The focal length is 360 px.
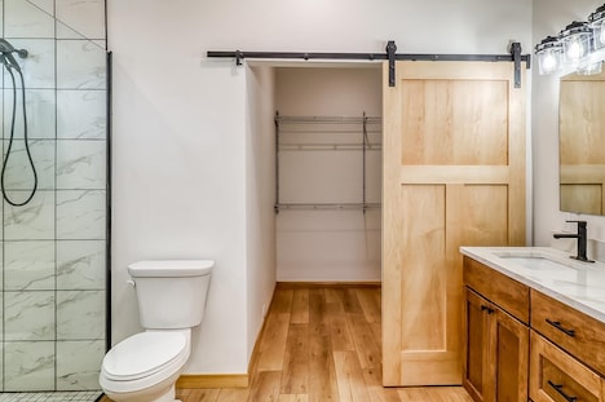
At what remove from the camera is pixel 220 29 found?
90.4 inches

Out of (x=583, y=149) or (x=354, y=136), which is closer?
(x=583, y=149)

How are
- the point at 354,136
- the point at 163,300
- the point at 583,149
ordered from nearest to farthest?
1. the point at 583,149
2. the point at 163,300
3. the point at 354,136

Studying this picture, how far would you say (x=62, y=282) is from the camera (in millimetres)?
2375

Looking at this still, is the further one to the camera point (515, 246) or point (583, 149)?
point (515, 246)

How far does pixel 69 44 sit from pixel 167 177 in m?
1.00

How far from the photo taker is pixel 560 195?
2.03 metres

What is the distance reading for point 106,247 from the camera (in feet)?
7.80

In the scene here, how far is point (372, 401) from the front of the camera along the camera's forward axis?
7.17ft

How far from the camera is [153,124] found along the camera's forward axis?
2.34 meters

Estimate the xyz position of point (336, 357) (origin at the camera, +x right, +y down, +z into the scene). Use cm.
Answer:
(26, 114, 271)

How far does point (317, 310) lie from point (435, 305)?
1.56 meters

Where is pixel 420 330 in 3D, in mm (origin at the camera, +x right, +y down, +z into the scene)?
(761, 821, 2326)

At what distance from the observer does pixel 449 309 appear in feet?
7.58

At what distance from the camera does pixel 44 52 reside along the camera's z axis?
7.41 feet

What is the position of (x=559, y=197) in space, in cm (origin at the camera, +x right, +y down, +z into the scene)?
(151, -2, 205)

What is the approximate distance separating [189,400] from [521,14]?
3.19 meters

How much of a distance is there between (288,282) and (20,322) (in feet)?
8.34

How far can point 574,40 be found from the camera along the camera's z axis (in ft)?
5.66

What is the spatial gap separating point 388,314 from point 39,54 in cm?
266

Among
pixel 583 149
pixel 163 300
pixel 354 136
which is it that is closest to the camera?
pixel 583 149

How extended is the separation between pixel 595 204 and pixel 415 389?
1.49m

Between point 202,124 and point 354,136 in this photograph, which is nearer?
point 202,124
